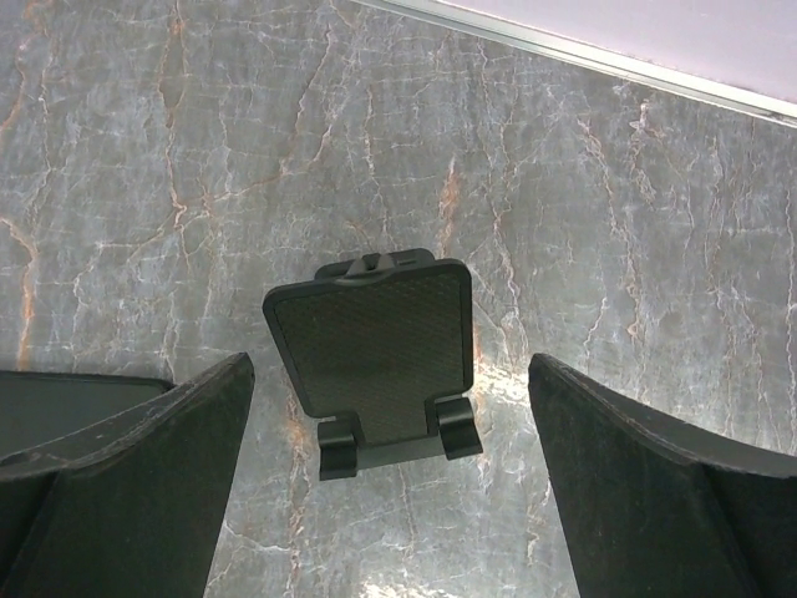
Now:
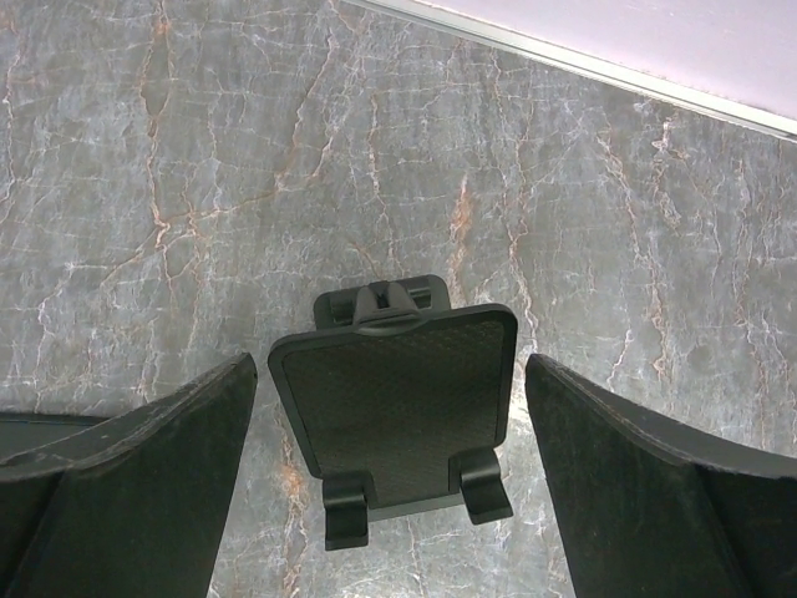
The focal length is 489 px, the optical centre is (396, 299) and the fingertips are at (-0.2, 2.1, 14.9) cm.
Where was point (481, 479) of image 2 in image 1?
[456, 422]
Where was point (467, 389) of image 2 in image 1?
[433, 336]
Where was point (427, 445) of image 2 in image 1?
[404, 387]
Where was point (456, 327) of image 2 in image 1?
[418, 278]
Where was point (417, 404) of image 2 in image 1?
[392, 349]
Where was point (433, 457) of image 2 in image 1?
[411, 400]
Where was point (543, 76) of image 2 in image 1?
[527, 63]
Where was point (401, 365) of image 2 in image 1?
[374, 313]
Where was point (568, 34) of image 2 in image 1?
[553, 21]
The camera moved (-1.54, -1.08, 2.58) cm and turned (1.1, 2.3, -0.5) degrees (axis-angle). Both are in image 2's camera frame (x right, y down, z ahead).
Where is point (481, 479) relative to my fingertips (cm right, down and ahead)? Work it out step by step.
In image 1: (456, 422)
Lens distortion: small
Without the rotation = (456, 422) rotated by (-1.1, -2.3, 0.5) degrees = (435, 432)
Parallax in y = 432 - 479 = -47 px
Pixels from centre = 432 - 299 = 133 px
Depth = (focal length × move down - pixels from centre × move ahead) / parallax = (489 × (-1.08) - 133 × 2.58) / (-47) = (-528.12 - 343.14) / (-47) = -871.26 / (-47) = 18.5 cm
Right of the camera = (x - centre x) × depth / focal length = (481 - 396) × 18.5 / 489 = 3.2 cm
Down from the camera = (y - centre y) × depth / focal length = (479 - 299) × 18.5 / 489 = 6.8 cm
From the fingertips = (right, down, depth) - fingertips = (3.2, 6.8, 18.5) - (-0.2, 2.1, 14.9) = (3.4, 4.7, 3.6) cm
If I closed now, would that point be between the fingertips? no
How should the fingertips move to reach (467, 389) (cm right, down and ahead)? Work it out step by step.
In image 1: (433, 336)
Lens distortion: small
Without the rotation = (433, 336) rotated by (-1.1, -2.3, 0.5) degrees = (413, 346)
Parallax in x = 413 - 467 = -54 px
Pixels from centre = 413 - 396 = 17 px
Depth = (focal length × move right - pixels from centre × move ahead) / parallax = (489 × (-1.54) - 17 × 2.58) / (-54) = (-753.06 - 43.86) / (-54) = -796.92 / (-54) = 14.8 cm
Right of the camera = (x - centre x) × depth / focal length = (467 - 396) × 14.8 / 489 = 2.1 cm
Down from the camera = (y - centre y) × depth / focal length = (389 - 299) × 14.8 / 489 = 2.7 cm
From the fingertips = (right, down, depth) - fingertips = (2.1, 2.7, 14.8) - (-0.2, 2.1, 14.9) = (2.3, 0.6, -0.1) cm
If I closed now, would that point be between the fingertips? maybe
